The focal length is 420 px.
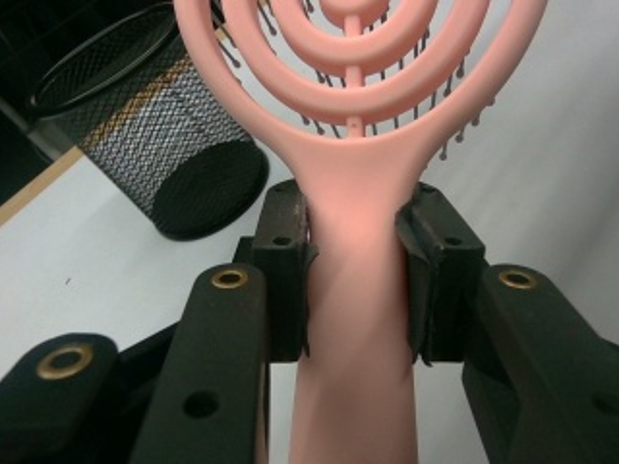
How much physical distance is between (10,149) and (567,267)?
1.71 m

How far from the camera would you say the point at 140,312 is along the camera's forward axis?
22.5 cm

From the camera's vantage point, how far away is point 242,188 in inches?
9.67

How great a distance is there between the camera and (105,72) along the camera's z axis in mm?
238

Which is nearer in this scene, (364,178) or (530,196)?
(364,178)

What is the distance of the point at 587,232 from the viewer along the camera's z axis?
0.511 feet

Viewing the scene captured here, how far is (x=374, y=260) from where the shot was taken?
0.09 m

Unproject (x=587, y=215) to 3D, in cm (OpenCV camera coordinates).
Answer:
(10.9, -0.6, 16.0)

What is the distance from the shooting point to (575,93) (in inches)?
8.01

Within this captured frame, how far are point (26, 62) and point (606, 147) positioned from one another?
1724 millimetres

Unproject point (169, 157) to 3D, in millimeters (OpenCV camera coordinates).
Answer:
(-72, -39, 218)

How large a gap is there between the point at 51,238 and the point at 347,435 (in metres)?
0.31

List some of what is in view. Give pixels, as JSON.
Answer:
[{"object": "mesh cup", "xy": [163, 145]}]

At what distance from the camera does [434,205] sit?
93 mm

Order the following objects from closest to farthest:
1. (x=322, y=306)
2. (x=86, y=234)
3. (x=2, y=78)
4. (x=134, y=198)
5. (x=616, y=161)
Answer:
(x=322, y=306), (x=616, y=161), (x=134, y=198), (x=86, y=234), (x=2, y=78)

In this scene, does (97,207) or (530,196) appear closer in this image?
(530,196)

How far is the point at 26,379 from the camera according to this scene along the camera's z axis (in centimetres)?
5.7
